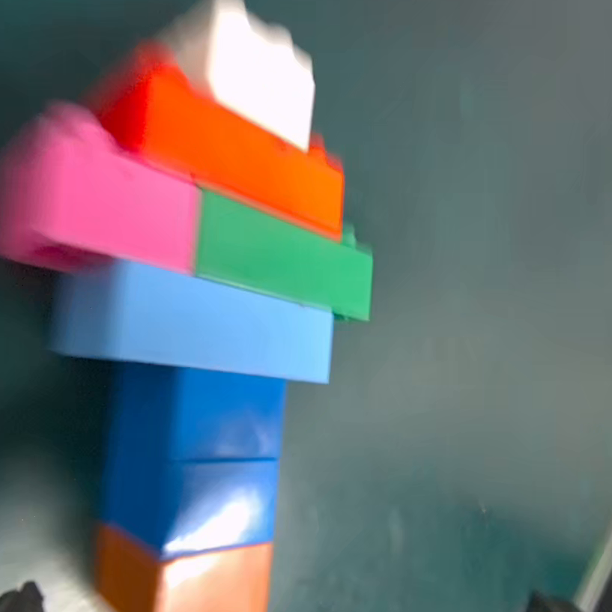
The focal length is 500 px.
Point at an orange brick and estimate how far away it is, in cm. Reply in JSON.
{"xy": [195, 600], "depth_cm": 11.0}
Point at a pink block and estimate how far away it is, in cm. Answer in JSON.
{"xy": [85, 207], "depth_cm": 8.8}
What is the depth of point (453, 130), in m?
0.24
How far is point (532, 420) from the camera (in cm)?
30.6
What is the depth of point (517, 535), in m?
0.29
